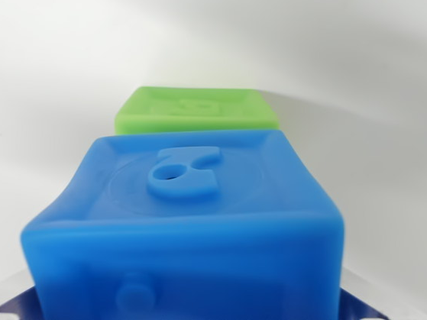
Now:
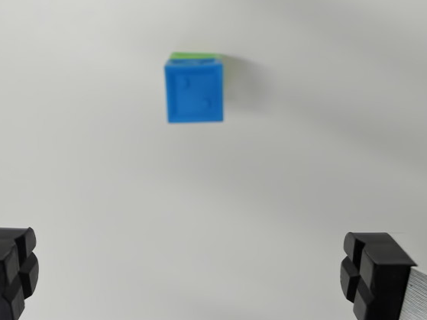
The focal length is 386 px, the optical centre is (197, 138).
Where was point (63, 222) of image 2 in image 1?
out of view
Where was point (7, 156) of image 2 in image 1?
out of view
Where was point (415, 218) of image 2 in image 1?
out of view
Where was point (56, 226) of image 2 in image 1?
out of view
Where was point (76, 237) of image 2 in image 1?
out of view
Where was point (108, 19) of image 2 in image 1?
out of view
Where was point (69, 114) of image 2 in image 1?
out of view
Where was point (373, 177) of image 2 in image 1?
out of view
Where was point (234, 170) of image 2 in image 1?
out of view
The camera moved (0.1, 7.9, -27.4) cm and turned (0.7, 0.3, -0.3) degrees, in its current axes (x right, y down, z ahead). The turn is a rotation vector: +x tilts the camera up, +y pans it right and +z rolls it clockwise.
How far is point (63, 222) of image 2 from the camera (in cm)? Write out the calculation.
Match in image 1: out of view, so can't triangulate
Estimated depth ≈ 51.0 cm
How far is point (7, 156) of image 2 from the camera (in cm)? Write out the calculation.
Match in image 1: out of view, so can't triangulate
Estimated depth ≈ 48.5 cm
